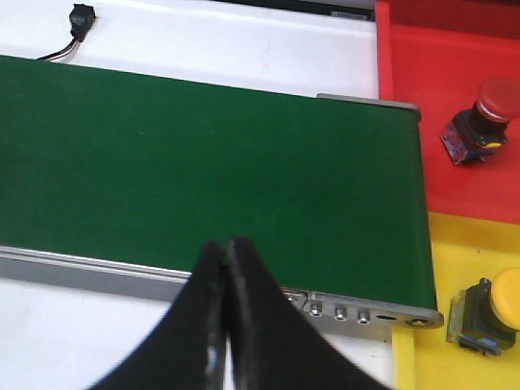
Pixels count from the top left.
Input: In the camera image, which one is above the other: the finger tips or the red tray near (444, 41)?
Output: the red tray near (444, 41)
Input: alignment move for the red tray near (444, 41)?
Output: 0.224m right, 0.004m up
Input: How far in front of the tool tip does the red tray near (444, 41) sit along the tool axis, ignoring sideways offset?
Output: 0.388m
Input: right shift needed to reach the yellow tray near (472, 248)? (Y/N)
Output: Y
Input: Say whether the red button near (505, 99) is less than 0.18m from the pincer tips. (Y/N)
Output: N
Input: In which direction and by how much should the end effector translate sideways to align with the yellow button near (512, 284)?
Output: 0.169m right
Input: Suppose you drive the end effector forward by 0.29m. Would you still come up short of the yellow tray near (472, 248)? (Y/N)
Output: N
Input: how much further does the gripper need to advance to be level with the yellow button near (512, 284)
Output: 0.134m
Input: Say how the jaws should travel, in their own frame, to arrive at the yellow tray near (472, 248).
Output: 0.186m right, 0.125m down, 0.208m forward
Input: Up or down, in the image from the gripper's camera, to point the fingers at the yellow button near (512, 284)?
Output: down
